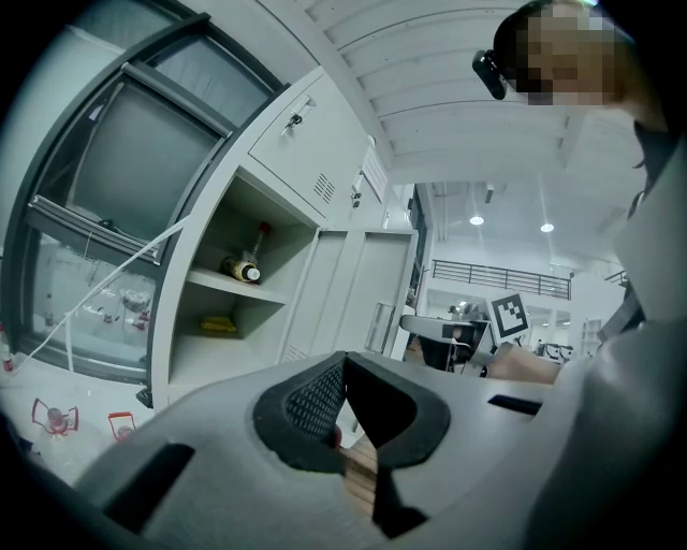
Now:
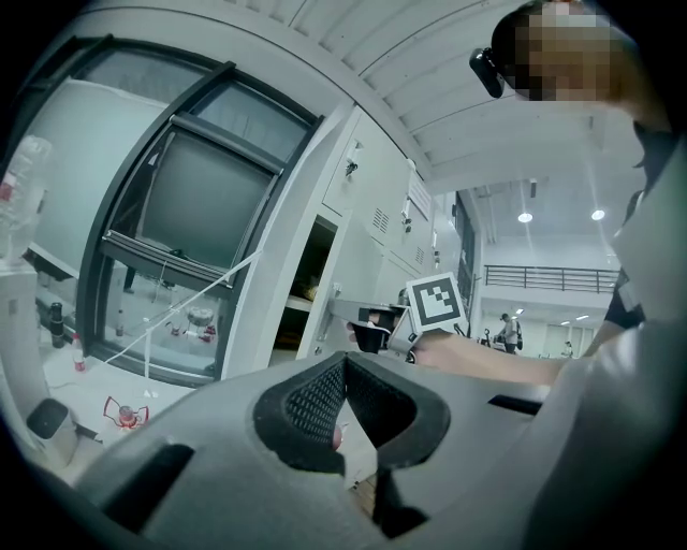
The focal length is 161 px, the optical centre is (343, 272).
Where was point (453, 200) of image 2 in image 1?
[411, 193]
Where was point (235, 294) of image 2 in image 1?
[162, 272]
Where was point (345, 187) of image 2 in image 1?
[283, 141]
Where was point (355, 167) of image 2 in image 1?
[299, 120]
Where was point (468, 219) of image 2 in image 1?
[422, 215]
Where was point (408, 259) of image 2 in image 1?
[354, 237]
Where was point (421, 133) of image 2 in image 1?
[389, 120]
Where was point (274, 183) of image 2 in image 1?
[219, 146]
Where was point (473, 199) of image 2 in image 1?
[430, 197]
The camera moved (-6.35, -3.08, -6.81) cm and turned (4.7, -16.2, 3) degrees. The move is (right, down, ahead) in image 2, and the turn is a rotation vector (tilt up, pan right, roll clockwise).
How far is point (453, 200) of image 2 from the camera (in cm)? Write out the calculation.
Same point in image 1: (411, 193)
Lens distortion: too large to triangulate
Depth by eye: about 242.1 cm
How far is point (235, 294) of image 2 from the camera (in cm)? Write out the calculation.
Same point in image 1: (162, 272)
Lens distortion: too large to triangulate
Depth by eye: about 83.5 cm
